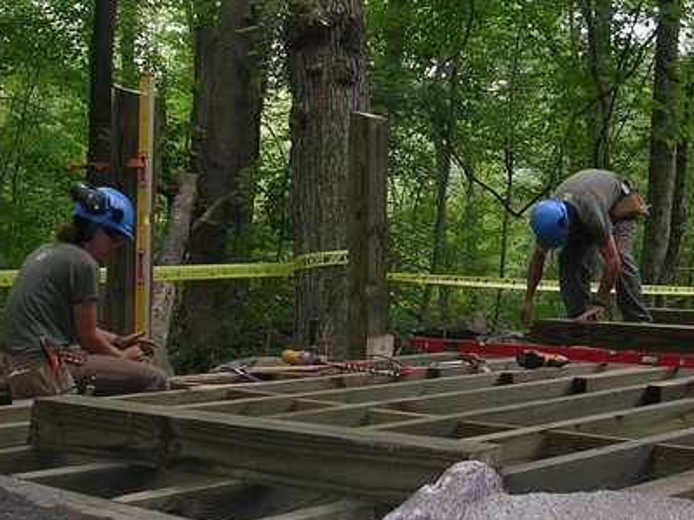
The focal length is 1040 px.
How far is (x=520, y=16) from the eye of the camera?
13.5 metres

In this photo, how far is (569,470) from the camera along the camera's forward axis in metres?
3.06

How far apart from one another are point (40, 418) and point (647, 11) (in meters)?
10.9

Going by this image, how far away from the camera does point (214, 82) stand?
45.0ft

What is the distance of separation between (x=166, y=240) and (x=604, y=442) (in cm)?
863

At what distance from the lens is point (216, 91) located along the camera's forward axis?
13723mm

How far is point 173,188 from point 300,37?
4.51 metres

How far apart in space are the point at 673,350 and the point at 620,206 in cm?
181

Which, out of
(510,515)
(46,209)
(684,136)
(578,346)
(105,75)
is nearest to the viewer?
(510,515)

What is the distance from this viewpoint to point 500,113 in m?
14.9

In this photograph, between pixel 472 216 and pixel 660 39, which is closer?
pixel 660 39

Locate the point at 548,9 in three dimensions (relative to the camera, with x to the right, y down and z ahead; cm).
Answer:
(259, -321, 1328)

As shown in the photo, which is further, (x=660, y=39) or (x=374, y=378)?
(x=660, y=39)

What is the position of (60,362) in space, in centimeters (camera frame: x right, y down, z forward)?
(-146, 52, 540)

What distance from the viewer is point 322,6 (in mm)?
8161

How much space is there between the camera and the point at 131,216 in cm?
562

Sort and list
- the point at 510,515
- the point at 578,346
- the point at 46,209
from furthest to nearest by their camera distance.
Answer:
the point at 46,209 → the point at 578,346 → the point at 510,515

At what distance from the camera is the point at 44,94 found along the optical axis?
1948 cm

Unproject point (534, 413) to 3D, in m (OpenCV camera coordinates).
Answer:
(0.81, 0.66, 4.48)

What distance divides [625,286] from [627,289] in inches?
1.2

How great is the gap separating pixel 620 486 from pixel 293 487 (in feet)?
3.40

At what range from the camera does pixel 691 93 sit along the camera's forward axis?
1268 centimetres

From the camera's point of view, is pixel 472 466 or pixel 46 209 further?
pixel 46 209
